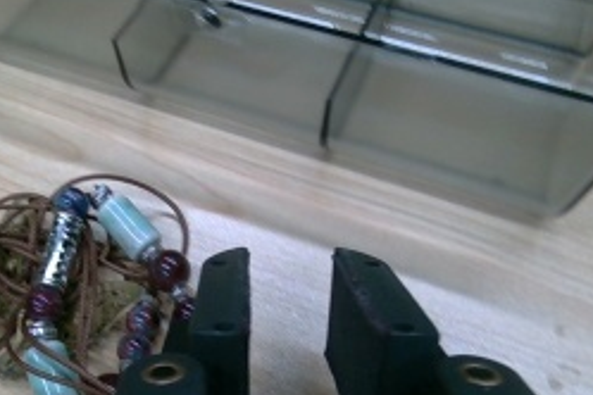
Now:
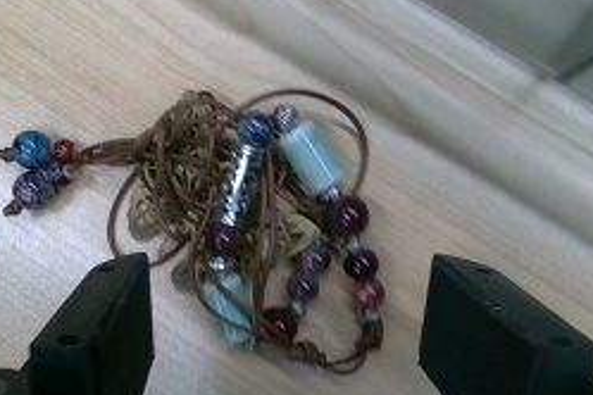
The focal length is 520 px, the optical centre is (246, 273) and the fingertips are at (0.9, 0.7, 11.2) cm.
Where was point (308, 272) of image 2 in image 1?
[137, 331]
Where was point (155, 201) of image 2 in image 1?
out of view
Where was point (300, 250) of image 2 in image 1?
[128, 311]
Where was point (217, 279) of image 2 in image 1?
[37, 342]
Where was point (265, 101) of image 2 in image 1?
[80, 182]
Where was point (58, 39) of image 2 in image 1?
out of view
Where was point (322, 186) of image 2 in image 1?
[139, 245]
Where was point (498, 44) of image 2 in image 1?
[282, 142]
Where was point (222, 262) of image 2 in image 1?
[42, 327]
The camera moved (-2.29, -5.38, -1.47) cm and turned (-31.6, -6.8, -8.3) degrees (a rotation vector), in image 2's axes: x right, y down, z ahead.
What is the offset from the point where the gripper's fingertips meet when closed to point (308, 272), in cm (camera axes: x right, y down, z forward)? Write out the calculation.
In image 1: (137, 331)
Lens distortion: small
Without the rotation = (137, 331) rotated by (31.6, 6.8, 8.3) degrees = (208, 16)
Disparity in y = 16 - 272 = -256 px
Pixels from centre = 16 - 273 = -257 px
Depth = (focal length * move down - pixels from centre * move ahead) / disparity = (520 * (-5.38) - (-257) * (-1.47)) / (-256) = (-2797.6 - 377.79) / (-256) = -3175.39 / (-256) = 12.4 cm
Right of the camera = (x - centre x) * depth / focal length = (308 - 246) * 12.4 / 520 = 1.5 cm
Down from the camera = (y - centre y) * depth / focal length = (272 - 273) * 12.4 / 520 = 0.0 cm
Offset = (right, down, depth) - fingertips = (1.5, 0.0, 12.4) - (0.9, 0.7, 11.2) = (0.6, -0.7, 1.2) cm
Would the fingertips close on that exact spot? maybe
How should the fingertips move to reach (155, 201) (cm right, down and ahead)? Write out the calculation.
In image 1: out of view, so can't triangulate
Depth ≈ 12.9 cm
Right of the camera = (x - centre x) * depth / focal length = (155 - 246) * 12.9 / 520 = -2.3 cm
Down from the camera = (y - centre y) * depth / focal length = (201 - 273) * 12.9 / 520 = -1.8 cm
Offset = (right, down, depth) - fingertips = (-2.3, -1.8, 12.9) - (0.9, 0.7, 11.2) = (-3.2, -2.5, 1.7) cm
Would the fingertips close on that exact spot? no
